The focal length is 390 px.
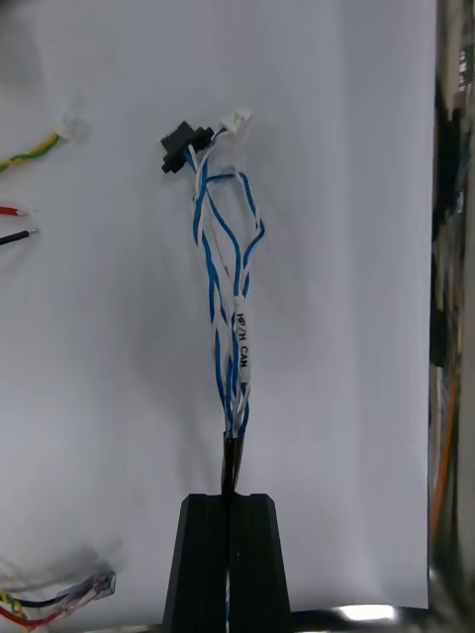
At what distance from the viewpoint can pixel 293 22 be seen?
0.319ft

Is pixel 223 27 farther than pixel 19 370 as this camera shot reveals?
No

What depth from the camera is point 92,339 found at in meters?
0.120

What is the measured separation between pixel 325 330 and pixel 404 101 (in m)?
0.067

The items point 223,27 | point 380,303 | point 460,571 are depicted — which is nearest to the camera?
point 223,27

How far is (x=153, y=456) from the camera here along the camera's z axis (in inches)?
5.21

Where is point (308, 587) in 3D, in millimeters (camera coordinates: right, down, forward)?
(31, 105, 150)

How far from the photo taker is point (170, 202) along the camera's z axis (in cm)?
10.9

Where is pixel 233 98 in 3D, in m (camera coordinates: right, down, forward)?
(0.001, -0.057, 0.102)

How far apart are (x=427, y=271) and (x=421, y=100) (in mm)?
47

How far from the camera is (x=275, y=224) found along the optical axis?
111mm

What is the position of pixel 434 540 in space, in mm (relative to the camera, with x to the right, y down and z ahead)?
(76, 83, 142)

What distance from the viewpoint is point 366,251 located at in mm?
114

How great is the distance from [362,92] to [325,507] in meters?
0.133

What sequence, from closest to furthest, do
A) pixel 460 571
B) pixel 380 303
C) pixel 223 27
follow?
pixel 223 27, pixel 380 303, pixel 460 571

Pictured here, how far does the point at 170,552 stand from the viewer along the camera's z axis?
0.144m

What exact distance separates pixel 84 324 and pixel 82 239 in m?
0.026

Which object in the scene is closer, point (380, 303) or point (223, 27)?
point (223, 27)

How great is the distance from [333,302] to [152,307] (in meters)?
0.055

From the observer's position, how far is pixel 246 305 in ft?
0.387

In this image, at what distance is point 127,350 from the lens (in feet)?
0.398

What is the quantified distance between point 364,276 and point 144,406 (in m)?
0.080
